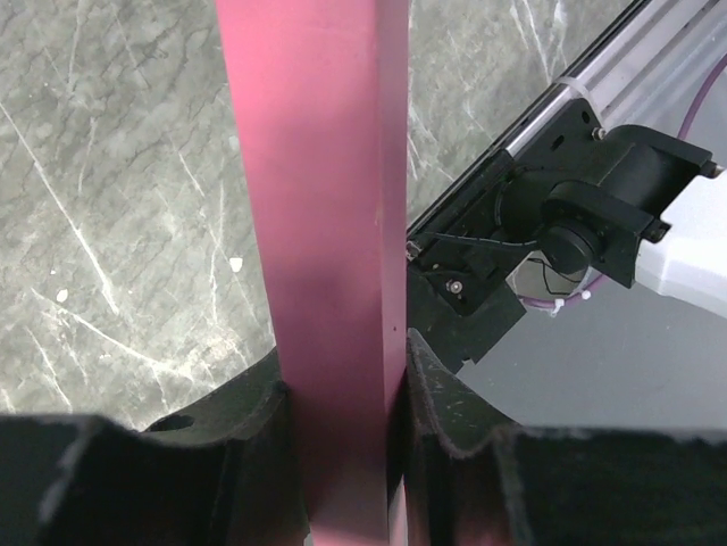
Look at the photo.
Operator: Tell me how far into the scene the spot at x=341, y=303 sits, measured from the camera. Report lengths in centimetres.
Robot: Approximately 8.6 centimetres.
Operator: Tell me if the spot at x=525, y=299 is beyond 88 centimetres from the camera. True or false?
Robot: False.
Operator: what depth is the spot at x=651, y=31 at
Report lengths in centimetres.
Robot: Approximately 41.8 centimetres.
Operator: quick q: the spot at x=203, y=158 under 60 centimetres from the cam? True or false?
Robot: True.
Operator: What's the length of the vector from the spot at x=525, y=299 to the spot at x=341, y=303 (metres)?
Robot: Approximately 0.375 metres.
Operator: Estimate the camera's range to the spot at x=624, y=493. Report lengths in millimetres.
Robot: Approximately 30 millimetres.
